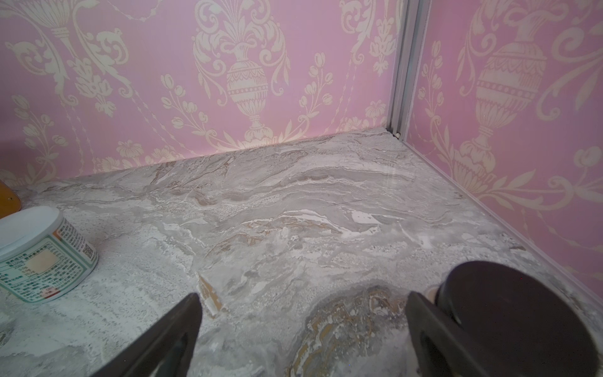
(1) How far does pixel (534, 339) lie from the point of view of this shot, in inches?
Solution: about 2.7 inches
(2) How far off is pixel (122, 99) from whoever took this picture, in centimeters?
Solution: about 40.7 centimeters
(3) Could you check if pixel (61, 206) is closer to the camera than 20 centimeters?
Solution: no
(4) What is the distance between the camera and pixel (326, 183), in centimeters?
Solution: about 33.4 centimeters
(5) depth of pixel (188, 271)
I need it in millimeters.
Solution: about 232 millimeters
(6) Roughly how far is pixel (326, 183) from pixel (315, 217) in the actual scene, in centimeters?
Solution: about 7.5 centimeters
